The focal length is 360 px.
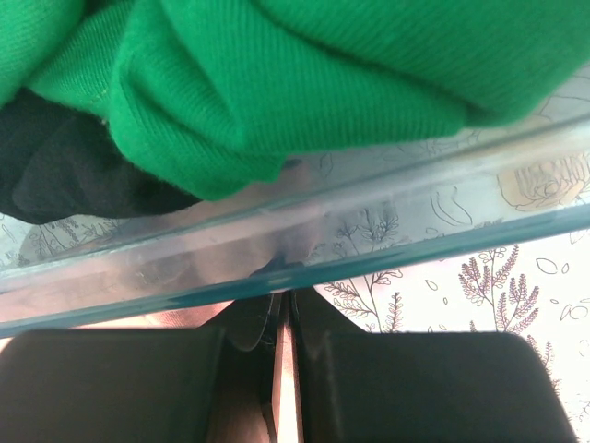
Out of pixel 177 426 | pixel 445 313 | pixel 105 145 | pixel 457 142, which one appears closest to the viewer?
pixel 177 426

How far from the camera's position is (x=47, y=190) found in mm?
71

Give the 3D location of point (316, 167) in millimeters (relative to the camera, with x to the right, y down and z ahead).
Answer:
(11, -22, 137)

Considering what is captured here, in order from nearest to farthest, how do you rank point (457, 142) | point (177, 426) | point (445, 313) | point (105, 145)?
1. point (177, 426)
2. point (105, 145)
3. point (457, 142)
4. point (445, 313)

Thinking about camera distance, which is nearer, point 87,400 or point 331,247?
point 87,400

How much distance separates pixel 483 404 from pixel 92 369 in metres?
0.03

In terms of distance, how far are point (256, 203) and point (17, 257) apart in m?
0.13

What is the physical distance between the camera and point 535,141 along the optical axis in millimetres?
118

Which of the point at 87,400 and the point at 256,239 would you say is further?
the point at 256,239

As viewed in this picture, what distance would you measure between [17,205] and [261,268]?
0.09 metres

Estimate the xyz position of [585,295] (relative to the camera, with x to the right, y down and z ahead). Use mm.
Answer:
(109, 26, 131)

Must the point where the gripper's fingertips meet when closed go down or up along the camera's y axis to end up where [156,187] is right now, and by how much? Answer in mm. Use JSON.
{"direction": "up", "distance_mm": 24}

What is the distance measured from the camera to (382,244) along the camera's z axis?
14.1cm

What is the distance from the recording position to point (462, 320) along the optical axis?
0.475ft

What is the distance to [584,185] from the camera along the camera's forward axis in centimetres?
11.9

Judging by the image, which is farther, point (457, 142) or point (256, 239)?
point (256, 239)

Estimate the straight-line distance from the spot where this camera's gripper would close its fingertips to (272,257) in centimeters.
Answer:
0.8

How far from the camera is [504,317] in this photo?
140 millimetres

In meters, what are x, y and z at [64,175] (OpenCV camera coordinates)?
(-0.041, -0.009, 0.067)

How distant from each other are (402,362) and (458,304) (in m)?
0.13

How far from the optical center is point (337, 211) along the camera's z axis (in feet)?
0.47

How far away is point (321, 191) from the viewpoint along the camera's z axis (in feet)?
0.46

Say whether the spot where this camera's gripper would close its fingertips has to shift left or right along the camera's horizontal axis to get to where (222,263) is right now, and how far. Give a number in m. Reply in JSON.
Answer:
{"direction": "left", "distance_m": 0.027}

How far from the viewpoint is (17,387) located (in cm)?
3.0

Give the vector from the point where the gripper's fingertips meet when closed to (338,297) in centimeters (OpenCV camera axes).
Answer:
(2.3, 1.3, 0.3)

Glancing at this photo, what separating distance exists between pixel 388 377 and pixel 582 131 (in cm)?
12.7

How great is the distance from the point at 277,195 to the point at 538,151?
0.09 m
